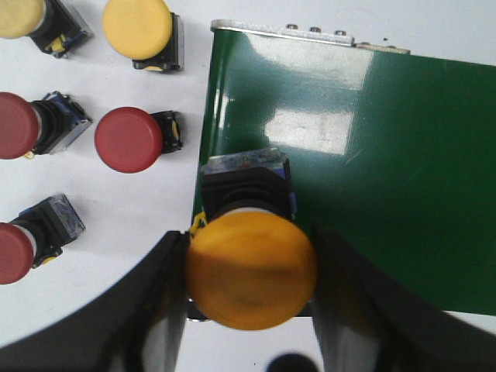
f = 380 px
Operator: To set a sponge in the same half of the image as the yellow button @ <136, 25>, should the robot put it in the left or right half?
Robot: left
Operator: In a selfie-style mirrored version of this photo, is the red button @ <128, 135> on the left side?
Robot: no
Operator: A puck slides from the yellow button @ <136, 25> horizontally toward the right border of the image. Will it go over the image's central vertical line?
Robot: yes
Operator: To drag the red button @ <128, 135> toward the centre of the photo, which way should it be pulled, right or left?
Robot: right
